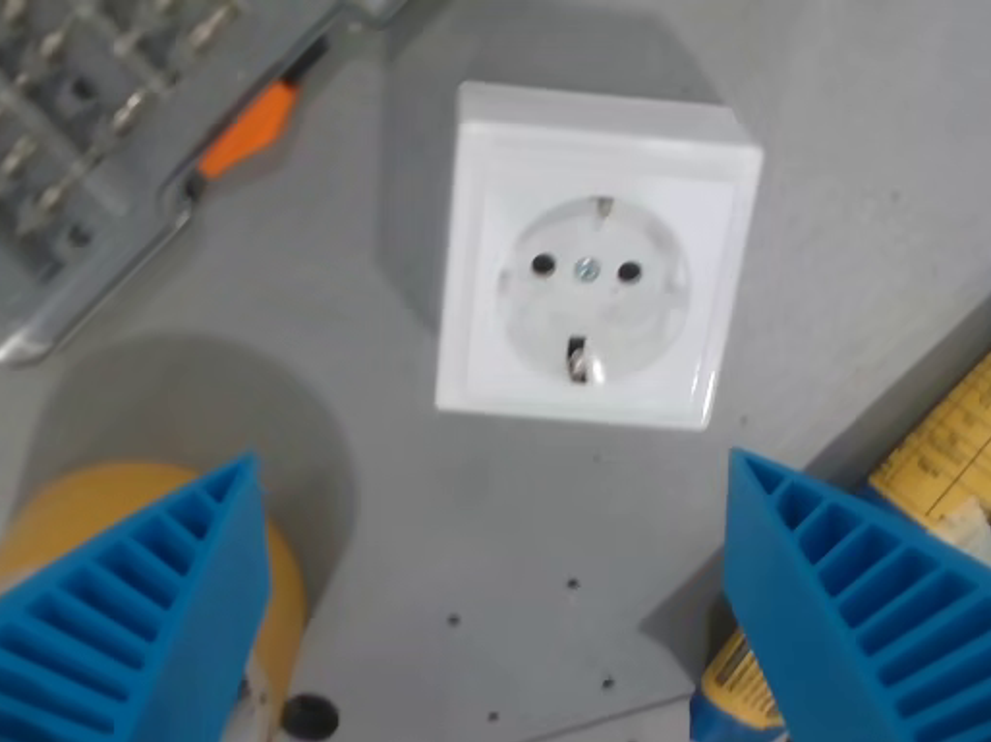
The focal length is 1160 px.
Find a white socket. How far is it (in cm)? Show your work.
Position in the image: (603, 207)
Edge pixels: (586, 421), (613, 97)
Apparent size = √((613 − 586)² + (421 − 97)²) = 325 px
True size ≈ 7.3 cm
Distance from the camera = focal length × true size ÷ apparent size = 1160 × 7.3 ÷ 325 = 26.1 cm
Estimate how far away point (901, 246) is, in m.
0.29
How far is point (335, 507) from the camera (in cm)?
32.0
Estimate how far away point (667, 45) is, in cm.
26.8
